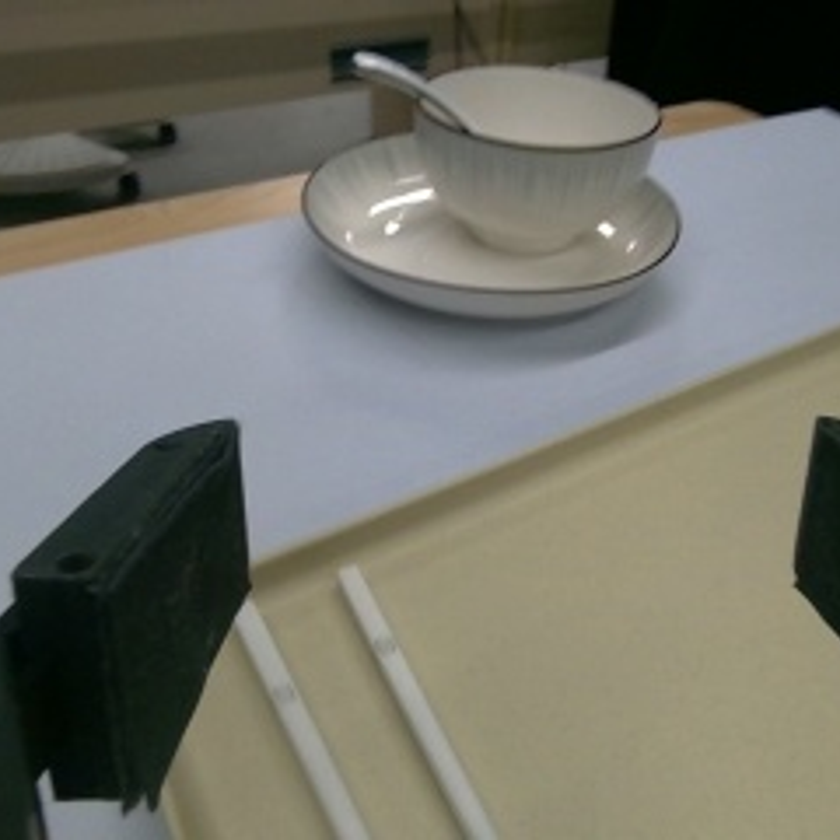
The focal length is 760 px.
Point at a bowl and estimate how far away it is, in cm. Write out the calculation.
Position in the image: (530, 173)
Endpoints: (425, 161), (649, 161)
Size in pixels = 649 - 425 = 224 px
Real size ≈ 9.7 cm
Depth = focal length × real size / size in pixels = 760 × 9.7 / 224 = 32.9 cm
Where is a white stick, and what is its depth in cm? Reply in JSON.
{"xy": [428, 733], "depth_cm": 18.5}
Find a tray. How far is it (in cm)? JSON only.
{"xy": [659, 708], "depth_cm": 19.5}
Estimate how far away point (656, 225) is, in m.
0.358
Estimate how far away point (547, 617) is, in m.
0.215
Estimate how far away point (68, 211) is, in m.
1.667
